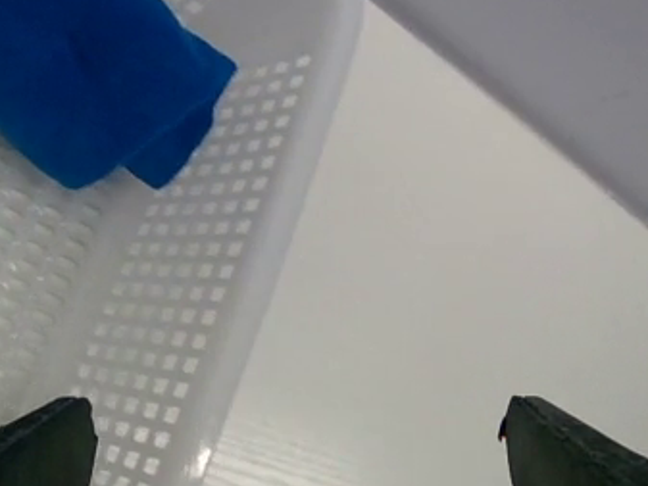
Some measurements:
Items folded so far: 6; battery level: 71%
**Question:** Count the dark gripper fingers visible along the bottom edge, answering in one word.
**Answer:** Two

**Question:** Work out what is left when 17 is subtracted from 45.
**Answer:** Subtracting 17 from 45 leaves 28.

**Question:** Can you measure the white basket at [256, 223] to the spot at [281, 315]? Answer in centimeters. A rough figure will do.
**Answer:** about 12 cm

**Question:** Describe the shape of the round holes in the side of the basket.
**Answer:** The holes in the basket's side are square, not round.

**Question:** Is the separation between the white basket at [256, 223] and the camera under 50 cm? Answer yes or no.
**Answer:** yes

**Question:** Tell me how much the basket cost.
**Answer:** Can't tell from the photo.

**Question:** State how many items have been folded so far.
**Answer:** 6 items have been folded so far.

